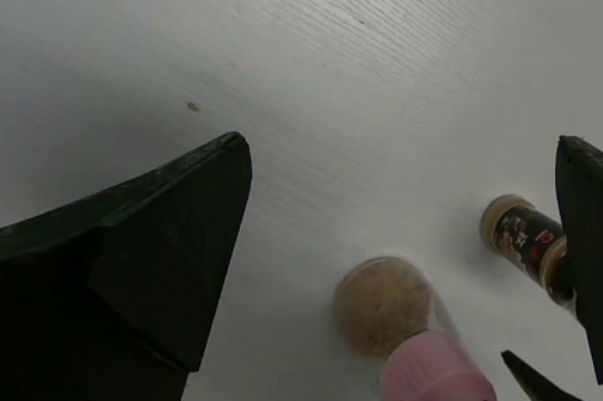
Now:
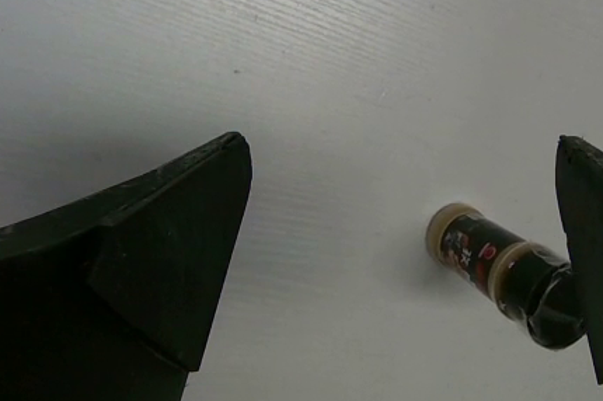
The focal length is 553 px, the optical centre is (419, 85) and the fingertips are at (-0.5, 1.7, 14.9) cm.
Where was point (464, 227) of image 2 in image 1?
[522, 215]
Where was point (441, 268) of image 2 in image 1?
[491, 251]
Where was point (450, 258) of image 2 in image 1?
[504, 240]
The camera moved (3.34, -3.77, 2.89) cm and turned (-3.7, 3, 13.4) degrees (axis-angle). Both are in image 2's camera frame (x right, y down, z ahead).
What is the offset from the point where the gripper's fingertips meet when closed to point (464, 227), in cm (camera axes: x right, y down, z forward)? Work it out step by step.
In image 1: (522, 215)
Lens distortion: small
Without the rotation = (522, 215) rotated by (3.7, -3, -13.4) degrees = (514, 154)
Shift in y = 154 - 227 = -73 px
Pixels from centre = 154 - 85 = 69 px
Depth = (focal length * move down - pixels from centre * move ahead) / shift = (553 * (-3.77) - 69 * 2.89) / (-73) = (-2084.81 - 199.41) / (-73) = -2284.22 / (-73) = 31.3 cm
Right of the camera = (x - centre x) * depth / focal length = (464 - 419) * 31.3 / 553 = 2.5 cm
Down from the camera = (y - centre y) * depth / focal length = (227 - 85) * 31.3 / 553 = 8.0 cm
From the fingertips = (right, down, depth) - fingertips = (2.5, 8.0, 31.3) - (-0.5, 1.7, 14.9) = (3.0, 6.3, 16.4) cm
Between the fingers? no
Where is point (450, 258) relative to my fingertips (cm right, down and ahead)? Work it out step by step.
In image 1: (504, 240)
Lens distortion: small
Without the rotation = (504, 240) rotated by (3.7, -3, -13.4) degrees = (502, 181)
Shift in y = 181 - 258 = -77 px
Pixels from centre = 181 - 85 = 96 px
Depth = (focal length * move down - pixels from centre * move ahead) / shift = (553 * (-3.77) - 96 * 2.89) / (-77) = (-2084.81 - 277.44) / (-77) = -2362.25 / (-77) = 30.7 cm
Right of the camera = (x - centre x) * depth / focal length = (450 - 419) * 30.7 / 553 = 1.7 cm
Down from the camera = (y - centre y) * depth / focal length = (258 - 85) * 30.7 / 553 = 9.6 cm
From the fingertips = (right, down, depth) - fingertips = (1.7, 9.6, 30.7) - (-0.5, 1.7, 14.9) = (2.2, 7.9, 15.8) cm
Between the fingers? no
